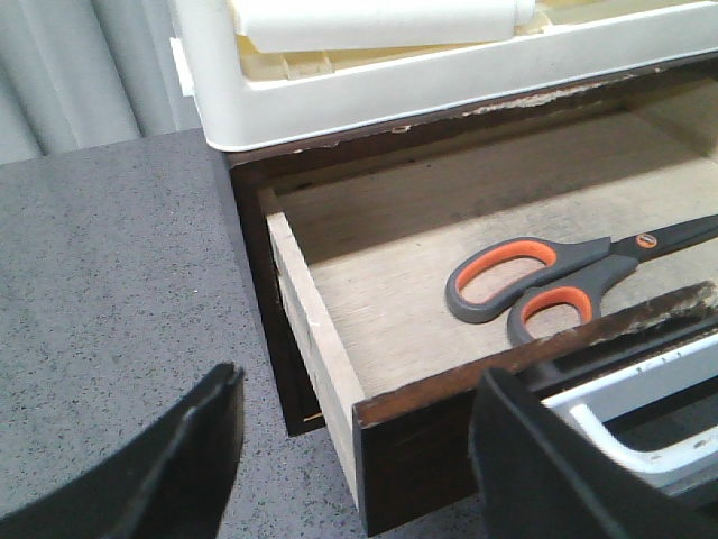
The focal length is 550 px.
* **the scissors at (x=579, y=272) separation from fingertips:** 0.211 meters.
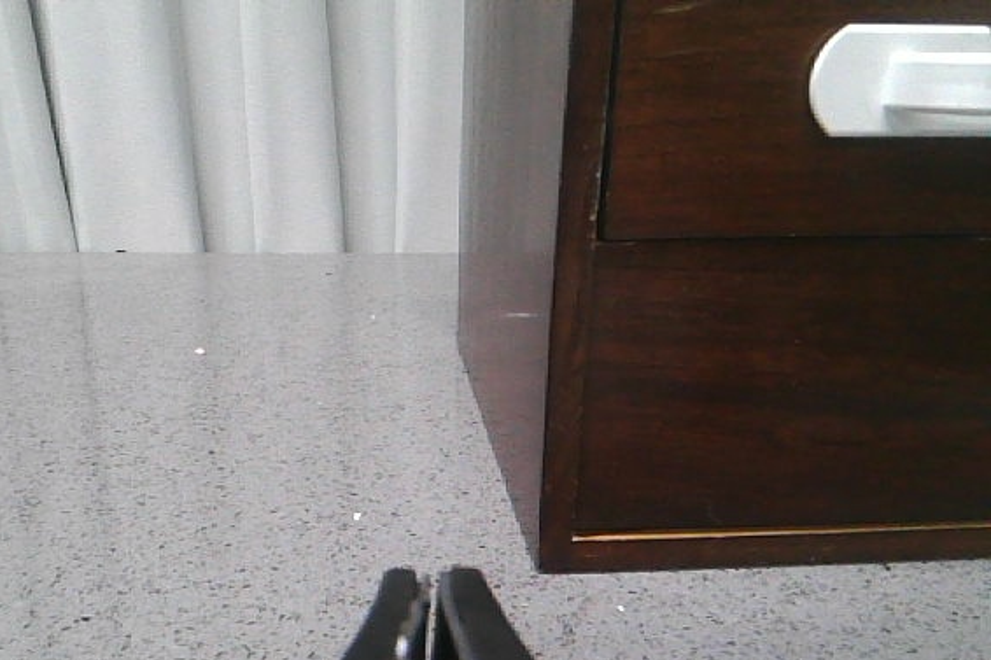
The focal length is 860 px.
* **the drawer at (x=716, y=147) separation from fingertips:** 0.188 meters.
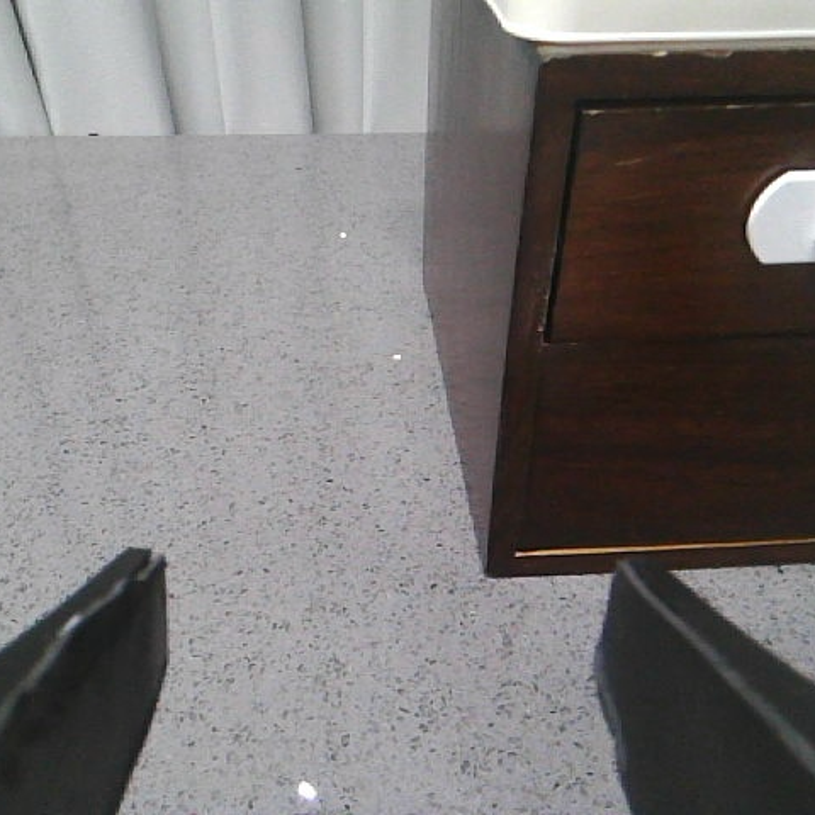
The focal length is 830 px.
* **the drawer at (x=656, y=262) separation from fingertips:** 0.183 meters.
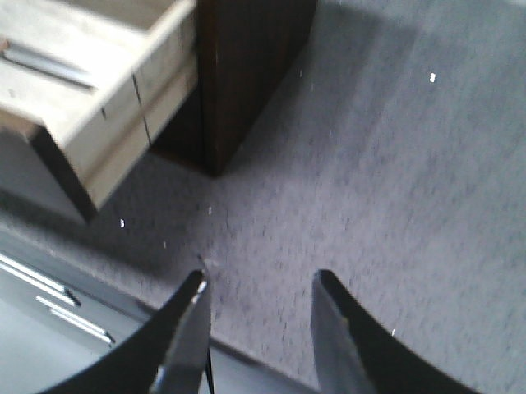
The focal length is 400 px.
* **the drawer at (x=88, y=49) separation from fingertips:** 0.238 meters.
